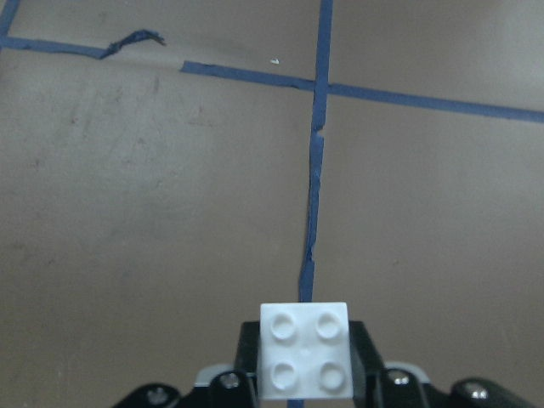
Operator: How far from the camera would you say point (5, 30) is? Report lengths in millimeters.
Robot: Point (5, 30) sits 291mm from the camera.
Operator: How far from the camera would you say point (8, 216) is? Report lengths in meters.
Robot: Measured from the camera, point (8, 216) is 0.248m away.
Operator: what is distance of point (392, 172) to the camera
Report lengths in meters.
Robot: The distance from the camera to point (392, 172) is 0.282m.
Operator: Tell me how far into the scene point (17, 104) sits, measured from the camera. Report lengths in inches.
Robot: From the viewpoint of this photo, point (17, 104) is 10.7in away.
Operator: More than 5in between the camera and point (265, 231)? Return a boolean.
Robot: true
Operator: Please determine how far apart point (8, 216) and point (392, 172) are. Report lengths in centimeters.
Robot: As the crow flies, point (8, 216) to point (392, 172) is 25.5cm.
